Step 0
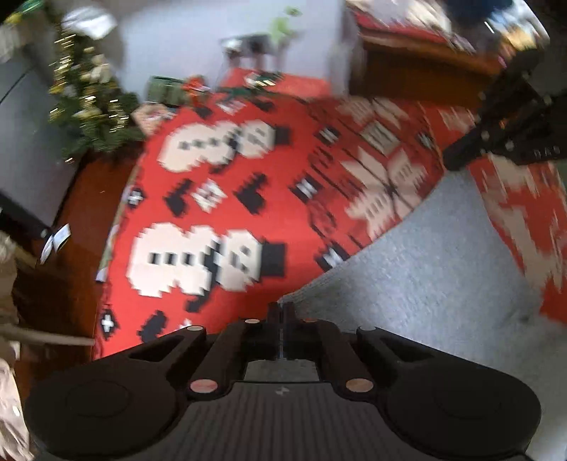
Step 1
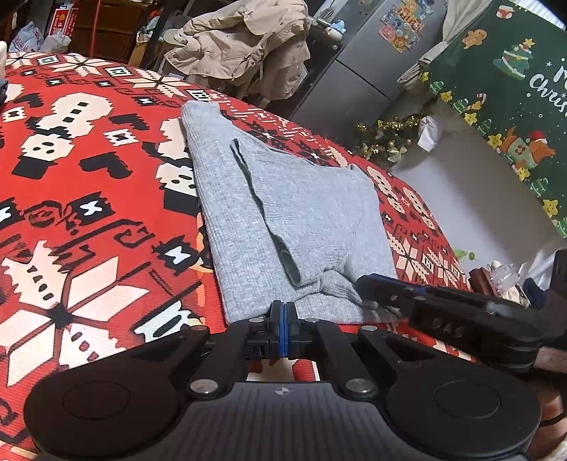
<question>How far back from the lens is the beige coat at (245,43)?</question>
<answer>69.4 cm</answer>
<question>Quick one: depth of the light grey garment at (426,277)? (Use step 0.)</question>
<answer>17.6 cm</answer>
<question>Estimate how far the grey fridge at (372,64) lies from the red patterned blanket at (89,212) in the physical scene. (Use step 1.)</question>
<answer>161.0 cm</answer>
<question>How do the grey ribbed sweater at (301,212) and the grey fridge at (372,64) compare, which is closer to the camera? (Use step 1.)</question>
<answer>the grey ribbed sweater</answer>
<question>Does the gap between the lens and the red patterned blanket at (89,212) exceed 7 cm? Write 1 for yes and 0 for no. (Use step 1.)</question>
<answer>1</answer>
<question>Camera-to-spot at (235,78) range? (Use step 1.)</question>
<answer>74.2 cm</answer>
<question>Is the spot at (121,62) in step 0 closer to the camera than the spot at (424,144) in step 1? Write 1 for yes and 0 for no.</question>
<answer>1</answer>
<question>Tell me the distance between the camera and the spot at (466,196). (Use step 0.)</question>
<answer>19.8 cm</answer>
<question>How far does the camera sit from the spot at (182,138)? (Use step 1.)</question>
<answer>23.1 cm</answer>
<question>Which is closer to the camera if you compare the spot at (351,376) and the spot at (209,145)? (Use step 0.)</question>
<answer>the spot at (351,376)</answer>
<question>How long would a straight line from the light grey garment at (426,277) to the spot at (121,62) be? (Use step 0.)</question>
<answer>128.1 cm</answer>
